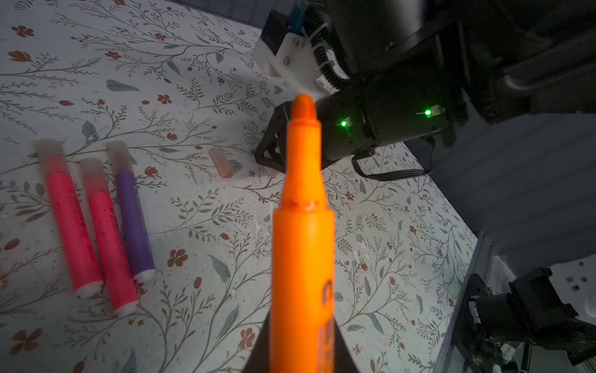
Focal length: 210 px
Query: What's the camera's distance to the spot at (117, 125) in inches?
Result: 9.1
Query: What's the camera's distance to the spot at (91, 72) in inches?
Result: 9.7
Query: What's the camera's distance to the spot at (172, 362) in inches?
Result: 3.1
Query: What's the camera's distance to the spot at (123, 75) in inches?
Result: 10.5
Query: What's the camera's distance to the spot at (483, 306) in inches?
Result: 14.3
Query: What's the camera's distance to the spot at (60, 38) in inches?
Result: 9.7
Query: Give me the depth of the spot at (50, 289). Answer in inches.
Result: 5.9
